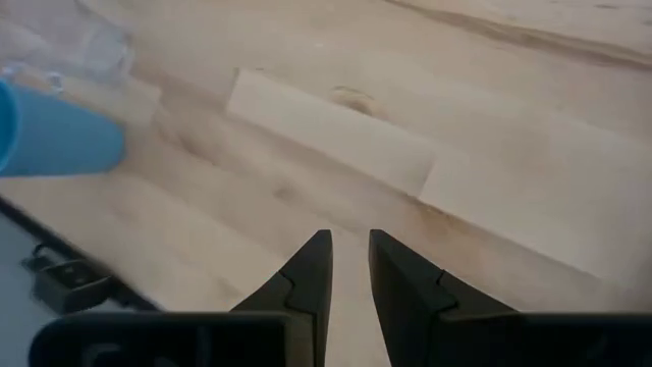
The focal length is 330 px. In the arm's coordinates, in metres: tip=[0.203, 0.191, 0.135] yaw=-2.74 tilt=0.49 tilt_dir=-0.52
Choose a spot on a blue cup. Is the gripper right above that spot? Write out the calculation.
Blue cup: at (51, 133)
Where the gripper would land: (398, 214)
Gap right in the picture: about -0.270 m
Gap up in the picture: about 0.065 m
Picture right, in the arm's axes = (cos(yaw), sin(yaw)) = (cos(-2.74), sin(-2.74)) = (-0.920, -0.391)
Picture up, in the arm's axes = (-sin(yaw), cos(yaw)) = (0.391, -0.920)
Move = gap right * picture right + gap up * picture up = -0.270 * (-0.920, -0.391) + 0.065 * (0.391, -0.920) = (0.274, 0.046) m
New position = tip + move = (0.203, 0.191) + (0.274, 0.046) = (0.477, 0.237) m
Distance to move = sqrt(0.274^2 + 0.046^2) = 0.278 m
Lined up (within 0.02 m)? 0.278 >= 0.02, so no
